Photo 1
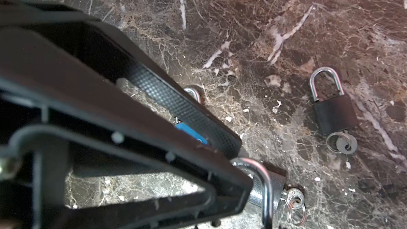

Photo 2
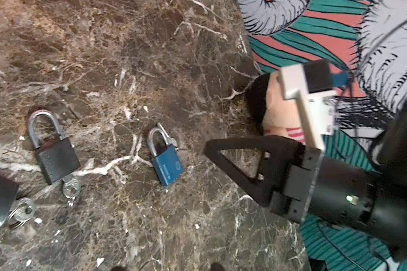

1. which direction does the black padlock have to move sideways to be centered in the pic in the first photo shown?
left
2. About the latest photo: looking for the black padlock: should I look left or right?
left
